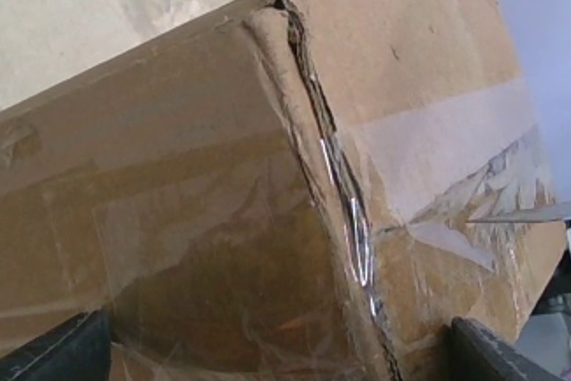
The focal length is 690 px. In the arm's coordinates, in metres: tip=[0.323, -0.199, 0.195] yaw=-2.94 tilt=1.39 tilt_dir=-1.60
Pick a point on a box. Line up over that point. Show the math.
Box: at (260, 183)
Where the gripper would land: (275, 327)
Offset right in the image ≈ -0.036 m
Offset up in the image ≈ 0.012 m
Image right, in the arm's axes = (cos(yaw), sin(yaw)) = (cos(-2.94), sin(-2.94)) = (-0.980, -0.200)
Image up, in the arm's axes = (-sin(yaw), cos(yaw)) = (0.200, -0.980)
Move = offset right × image right + offset up × image up = -0.036 × (-0.980, -0.200) + 0.012 × (0.200, -0.980) = (0.038, -0.005) m
Target = tip + move = (0.323, -0.199) + (0.038, -0.005) = (0.361, -0.204) m
Length of the move = √(0.038² + (-0.005)²) = 0.038 m
Already lined up (within 0.02 m)? 0.038 ≥ 0.02, so no
